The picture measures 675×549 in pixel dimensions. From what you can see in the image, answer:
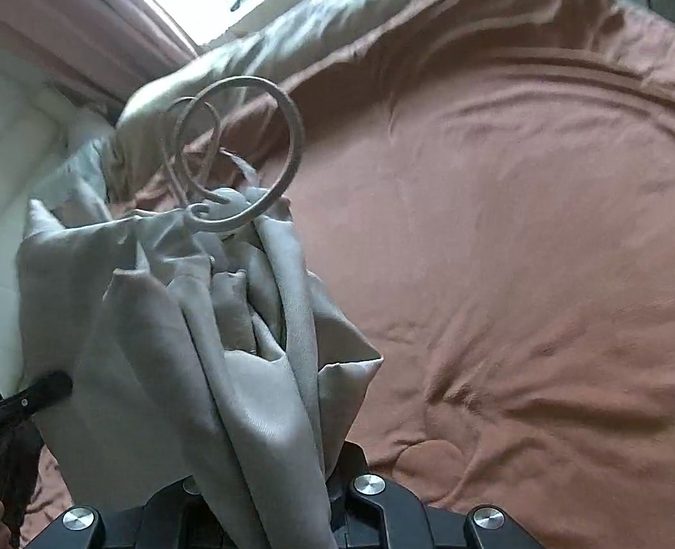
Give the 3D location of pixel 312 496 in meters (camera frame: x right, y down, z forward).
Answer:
(-0.004, 0.044, 0.071)

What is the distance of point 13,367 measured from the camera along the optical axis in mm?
997

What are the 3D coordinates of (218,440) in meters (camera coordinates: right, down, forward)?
(-0.023, 0.032, 0.071)

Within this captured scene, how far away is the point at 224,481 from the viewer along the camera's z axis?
6.9 centimetres

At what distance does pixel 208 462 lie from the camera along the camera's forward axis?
6.9cm

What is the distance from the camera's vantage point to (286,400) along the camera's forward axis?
8.3cm

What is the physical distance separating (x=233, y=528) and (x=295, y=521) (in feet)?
0.043

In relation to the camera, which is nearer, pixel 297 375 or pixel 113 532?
pixel 113 532

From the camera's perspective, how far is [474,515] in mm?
69

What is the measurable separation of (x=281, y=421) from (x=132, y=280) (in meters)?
0.042

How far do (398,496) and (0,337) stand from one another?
146.3cm

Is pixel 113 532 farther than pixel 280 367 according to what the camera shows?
No

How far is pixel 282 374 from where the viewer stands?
88 mm

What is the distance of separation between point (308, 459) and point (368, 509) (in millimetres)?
19

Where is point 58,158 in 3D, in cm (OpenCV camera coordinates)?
(-120.0, -54.3, 140.7)

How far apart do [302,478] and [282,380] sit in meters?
0.023

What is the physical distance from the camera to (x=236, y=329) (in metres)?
0.096

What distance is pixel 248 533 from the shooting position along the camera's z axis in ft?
0.218

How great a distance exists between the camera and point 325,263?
1.538ft
